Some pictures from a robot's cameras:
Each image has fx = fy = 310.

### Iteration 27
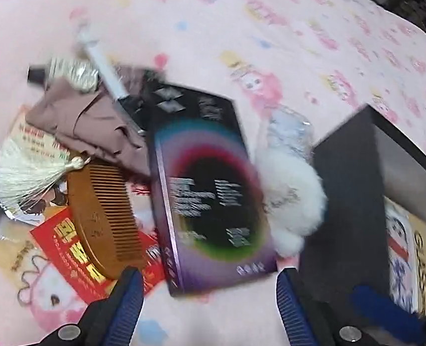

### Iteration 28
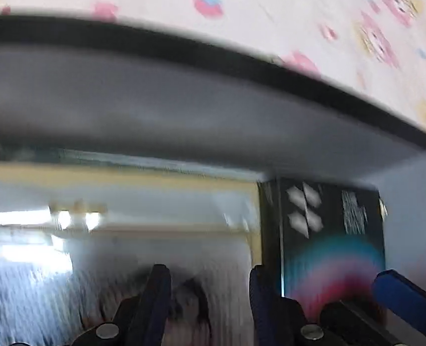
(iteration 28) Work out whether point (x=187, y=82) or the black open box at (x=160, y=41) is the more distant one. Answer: point (x=187, y=82)
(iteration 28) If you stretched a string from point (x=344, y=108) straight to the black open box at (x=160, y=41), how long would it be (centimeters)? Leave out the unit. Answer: 10.0
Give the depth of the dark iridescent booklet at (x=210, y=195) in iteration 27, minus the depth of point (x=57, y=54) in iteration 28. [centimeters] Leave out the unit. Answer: 14.1
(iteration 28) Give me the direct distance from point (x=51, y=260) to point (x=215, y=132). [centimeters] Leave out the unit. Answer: 10.9
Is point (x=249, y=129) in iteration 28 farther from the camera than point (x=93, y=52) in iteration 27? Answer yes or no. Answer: No.
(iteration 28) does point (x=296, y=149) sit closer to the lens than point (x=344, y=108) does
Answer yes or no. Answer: No.
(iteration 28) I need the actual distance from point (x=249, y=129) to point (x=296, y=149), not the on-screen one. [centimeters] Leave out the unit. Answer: 4.0
